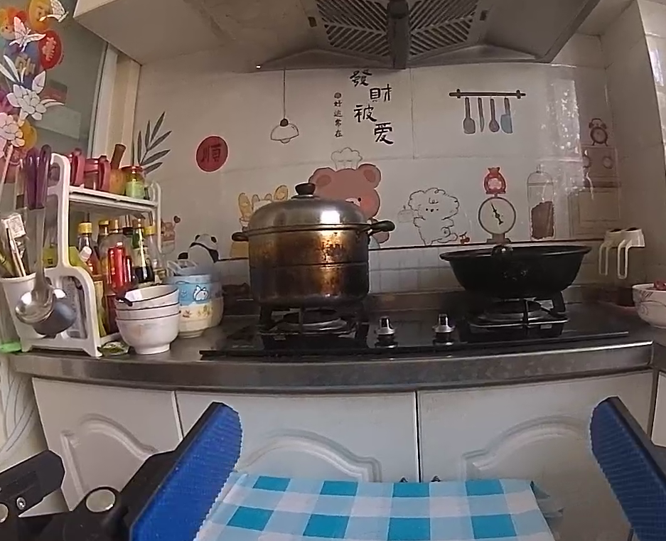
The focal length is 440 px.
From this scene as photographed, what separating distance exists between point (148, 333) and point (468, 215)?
0.83m

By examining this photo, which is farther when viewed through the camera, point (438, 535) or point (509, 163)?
point (509, 163)

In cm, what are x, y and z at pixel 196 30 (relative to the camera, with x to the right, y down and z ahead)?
(-42.2, -67.6, 108.6)

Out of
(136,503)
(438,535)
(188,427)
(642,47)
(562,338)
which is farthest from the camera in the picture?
(642,47)

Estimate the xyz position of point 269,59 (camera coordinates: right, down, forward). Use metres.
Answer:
(-0.203, -0.599, 1.150)

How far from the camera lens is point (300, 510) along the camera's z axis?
0.57 m

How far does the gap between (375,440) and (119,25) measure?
1199 mm

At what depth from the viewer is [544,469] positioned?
1.988ft

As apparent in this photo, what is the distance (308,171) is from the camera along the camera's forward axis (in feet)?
3.87

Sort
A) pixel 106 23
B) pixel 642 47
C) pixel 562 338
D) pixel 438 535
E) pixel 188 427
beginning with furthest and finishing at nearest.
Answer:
pixel 106 23 > pixel 642 47 > pixel 188 427 > pixel 562 338 > pixel 438 535

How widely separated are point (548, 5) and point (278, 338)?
923mm

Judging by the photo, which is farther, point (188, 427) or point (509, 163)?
point (509, 163)

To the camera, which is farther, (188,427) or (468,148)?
(468,148)

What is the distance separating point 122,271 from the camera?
2.916 ft

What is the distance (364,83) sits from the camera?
44.98 inches

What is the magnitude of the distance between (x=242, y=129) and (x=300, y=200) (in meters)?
0.50

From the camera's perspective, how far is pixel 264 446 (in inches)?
26.83

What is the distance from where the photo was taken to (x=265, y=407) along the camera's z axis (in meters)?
0.68

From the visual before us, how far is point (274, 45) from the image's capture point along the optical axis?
1.07m

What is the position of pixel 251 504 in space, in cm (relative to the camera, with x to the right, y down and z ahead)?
(-13.6, 34.6, 58.8)

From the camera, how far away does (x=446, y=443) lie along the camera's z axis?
2.072 ft

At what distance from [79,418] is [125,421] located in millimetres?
132

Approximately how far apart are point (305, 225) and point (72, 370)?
0.54 m
